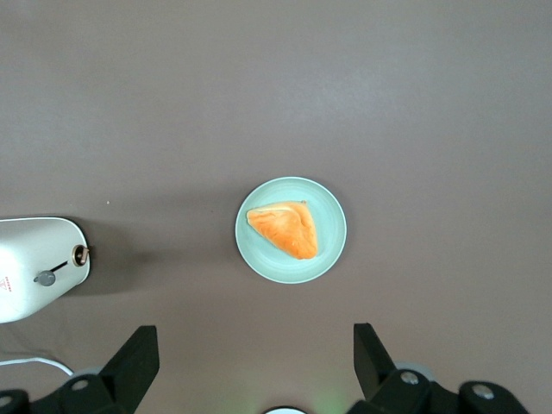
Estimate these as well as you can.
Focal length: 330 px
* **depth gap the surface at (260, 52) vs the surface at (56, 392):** 47.3 cm
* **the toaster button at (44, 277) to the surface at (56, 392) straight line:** 49.0 cm
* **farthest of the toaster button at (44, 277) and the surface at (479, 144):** the surface at (479, 144)
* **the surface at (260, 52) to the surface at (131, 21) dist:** 22.2 cm
